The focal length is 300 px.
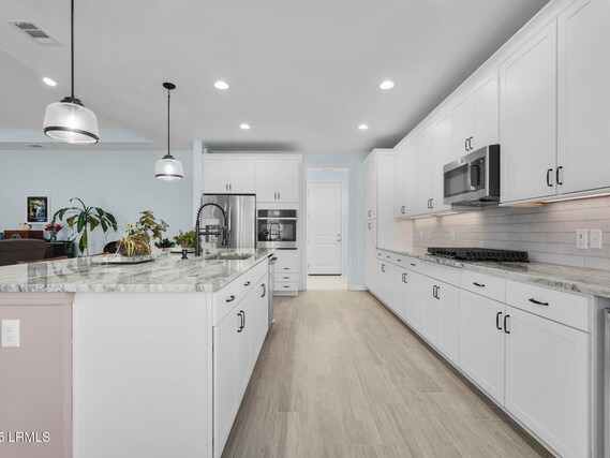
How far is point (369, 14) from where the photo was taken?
2123 millimetres

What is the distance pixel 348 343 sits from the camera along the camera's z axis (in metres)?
2.96

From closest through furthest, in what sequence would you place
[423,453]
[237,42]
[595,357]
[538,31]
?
1. [595,357]
2. [423,453]
3. [538,31]
4. [237,42]

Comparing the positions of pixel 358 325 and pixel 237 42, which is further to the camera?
pixel 358 325

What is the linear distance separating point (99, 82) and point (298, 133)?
2622 millimetres

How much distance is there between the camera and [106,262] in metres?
1.91

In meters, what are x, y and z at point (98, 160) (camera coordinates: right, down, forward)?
(-4.18, -1.39, 6.03)

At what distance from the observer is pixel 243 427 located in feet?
5.60

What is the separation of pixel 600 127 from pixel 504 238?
132cm

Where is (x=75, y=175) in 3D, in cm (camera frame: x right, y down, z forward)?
(-464, -109, 605)

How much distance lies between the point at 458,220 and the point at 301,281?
3133 millimetres

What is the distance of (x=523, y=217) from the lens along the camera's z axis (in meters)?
2.34

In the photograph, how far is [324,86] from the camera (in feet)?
10.5

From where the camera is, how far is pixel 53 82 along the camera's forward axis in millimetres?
3284

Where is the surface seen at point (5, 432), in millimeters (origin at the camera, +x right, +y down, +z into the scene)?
(-1246, 848, 1247)

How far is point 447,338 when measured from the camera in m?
2.37

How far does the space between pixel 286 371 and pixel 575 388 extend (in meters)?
1.78

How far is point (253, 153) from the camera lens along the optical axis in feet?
17.3

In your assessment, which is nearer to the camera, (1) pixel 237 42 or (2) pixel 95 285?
(2) pixel 95 285

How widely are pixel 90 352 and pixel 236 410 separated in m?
0.84

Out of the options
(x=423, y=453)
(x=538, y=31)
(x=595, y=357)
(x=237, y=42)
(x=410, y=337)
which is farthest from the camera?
(x=410, y=337)

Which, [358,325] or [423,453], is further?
[358,325]

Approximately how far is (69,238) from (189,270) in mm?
6040
